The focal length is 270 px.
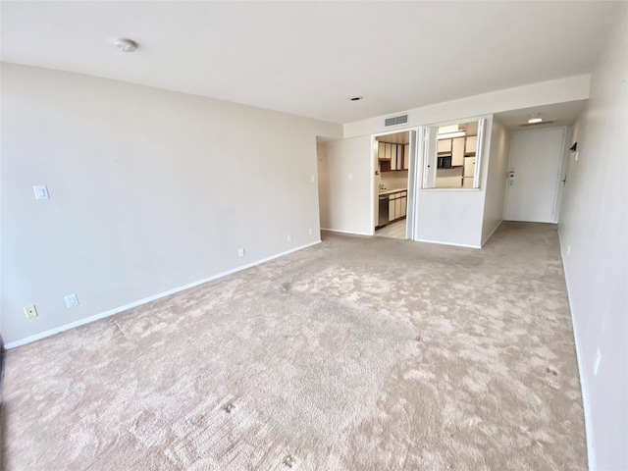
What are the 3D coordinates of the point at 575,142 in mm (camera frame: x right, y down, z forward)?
(4158, -1475, 4234)

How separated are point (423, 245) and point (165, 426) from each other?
4.37 metres

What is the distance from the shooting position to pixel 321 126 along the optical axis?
16.5 ft

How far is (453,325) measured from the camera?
2275 mm

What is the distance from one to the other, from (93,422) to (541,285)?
408 cm

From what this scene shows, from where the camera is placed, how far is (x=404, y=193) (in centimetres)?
729

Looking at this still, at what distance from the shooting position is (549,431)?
134 centimetres

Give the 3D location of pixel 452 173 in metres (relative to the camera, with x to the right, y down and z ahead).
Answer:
(3.48, -1.56, 6.67)

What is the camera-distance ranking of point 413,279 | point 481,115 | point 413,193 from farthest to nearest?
1. point 413,193
2. point 481,115
3. point 413,279

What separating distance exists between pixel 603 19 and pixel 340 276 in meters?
3.20

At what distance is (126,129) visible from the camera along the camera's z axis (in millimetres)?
2729

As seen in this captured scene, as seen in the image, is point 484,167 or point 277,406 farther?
point 484,167

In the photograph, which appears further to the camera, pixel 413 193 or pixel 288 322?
pixel 413 193

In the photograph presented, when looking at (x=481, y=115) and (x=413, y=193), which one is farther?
(x=413, y=193)

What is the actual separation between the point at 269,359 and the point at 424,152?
170 inches

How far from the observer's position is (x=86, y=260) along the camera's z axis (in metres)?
2.63

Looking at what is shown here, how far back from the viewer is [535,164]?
19.7ft

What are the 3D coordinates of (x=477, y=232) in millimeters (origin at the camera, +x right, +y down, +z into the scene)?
(2708, -57, 4414)

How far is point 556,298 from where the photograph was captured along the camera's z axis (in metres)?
2.63

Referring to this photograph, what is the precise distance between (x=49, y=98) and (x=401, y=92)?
12.4 ft

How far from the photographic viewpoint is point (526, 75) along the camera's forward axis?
3.13m

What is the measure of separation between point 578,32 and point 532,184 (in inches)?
192

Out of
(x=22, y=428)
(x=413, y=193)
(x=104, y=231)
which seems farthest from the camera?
(x=413, y=193)
